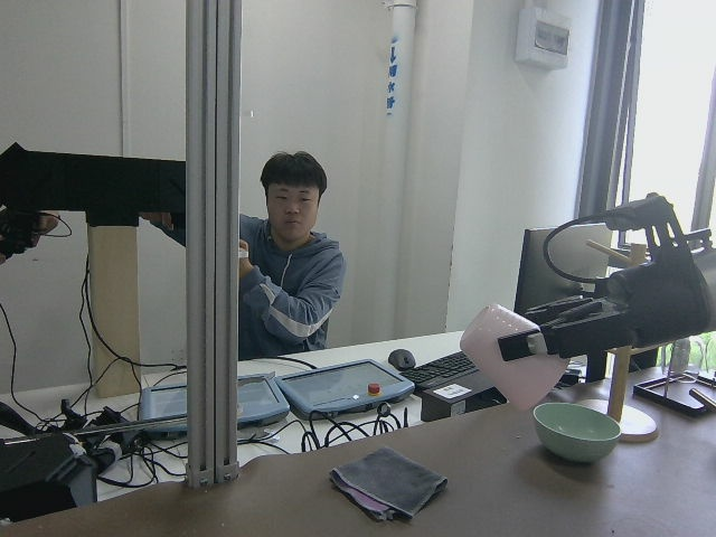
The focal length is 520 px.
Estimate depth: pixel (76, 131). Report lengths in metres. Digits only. 2.188
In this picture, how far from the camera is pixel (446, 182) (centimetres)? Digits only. 245.7
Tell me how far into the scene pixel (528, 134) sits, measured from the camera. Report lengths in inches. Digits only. 104.3
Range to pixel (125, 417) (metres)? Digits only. 1.088
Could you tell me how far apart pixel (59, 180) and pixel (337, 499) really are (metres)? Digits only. 0.856
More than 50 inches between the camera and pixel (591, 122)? yes
